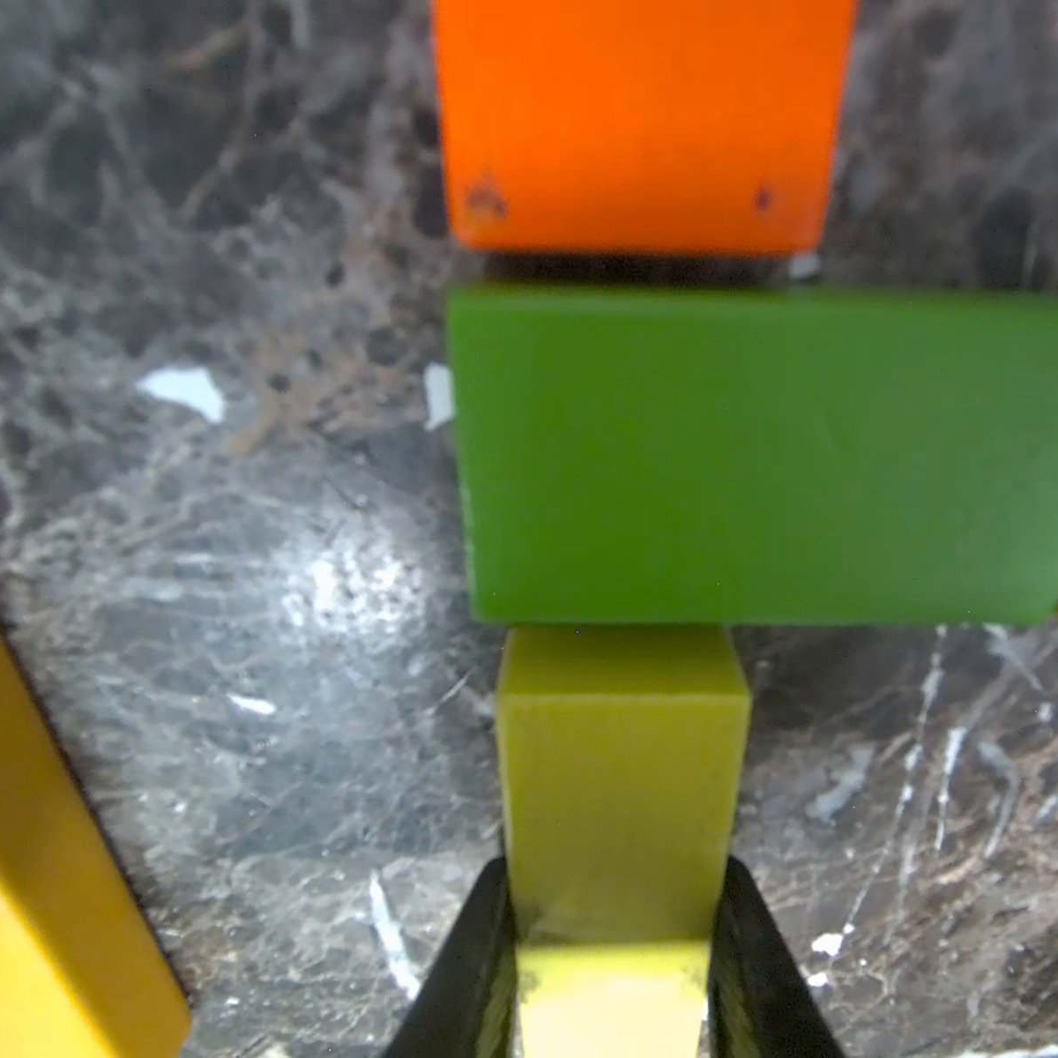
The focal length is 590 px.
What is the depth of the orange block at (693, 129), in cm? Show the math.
Actual size ≈ 2.9 cm
Opposite edges: (441, 129), (838, 129)
Size in pixels = 838 - 441 = 397 px
Distance from the camera = focal length · actual size / size in pixels = 590 · 2.9 / 397 = 4.3 cm
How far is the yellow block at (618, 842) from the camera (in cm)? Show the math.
Actual size ≈ 2.8 cm
Opposite edges: (504, 842), (730, 842)
Size in pixels = 730 - 504 = 226 px
Distance from the camera = focal length · actual size / size in pixels = 590 · 2.8 / 226 = 7.3 cm
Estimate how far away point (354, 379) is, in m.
0.064
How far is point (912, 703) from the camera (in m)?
0.086
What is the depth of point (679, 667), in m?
0.067
